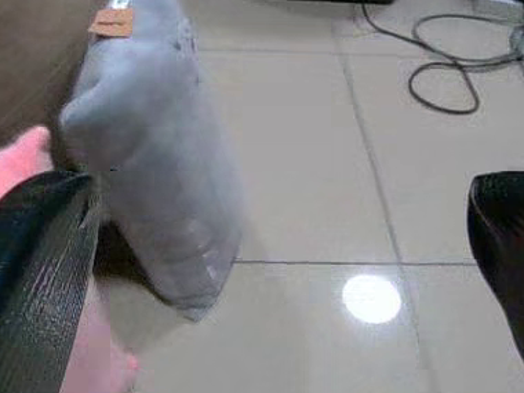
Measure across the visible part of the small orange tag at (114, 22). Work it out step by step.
True span: about 4.1 cm
Opposite edges: (93, 22), (133, 22)
Apparent span = 133 - 93 = 40 px
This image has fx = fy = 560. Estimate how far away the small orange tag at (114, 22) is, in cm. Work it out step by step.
Distance from the camera = focal length * true span / apparent span = 560 * 4.1 / 40 = 57.4 cm
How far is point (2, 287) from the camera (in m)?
0.064
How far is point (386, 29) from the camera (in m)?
1.280
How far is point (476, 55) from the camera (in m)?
1.226
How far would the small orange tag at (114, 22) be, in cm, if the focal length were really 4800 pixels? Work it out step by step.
Distance from the camera = focal length * true span / apparent span = 4800 * 4.1 / 40 = 492.0 cm
